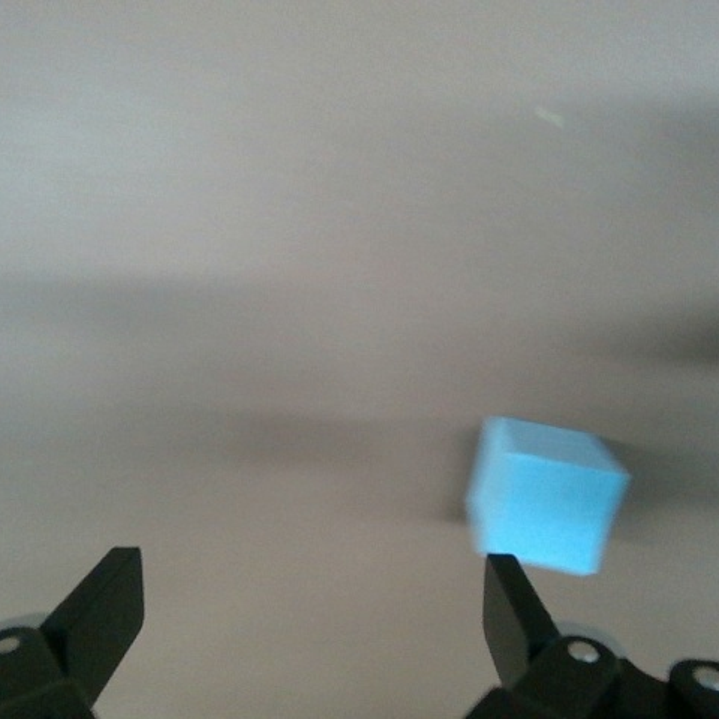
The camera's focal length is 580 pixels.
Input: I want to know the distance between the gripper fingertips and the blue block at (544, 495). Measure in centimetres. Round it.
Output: 16 centimetres
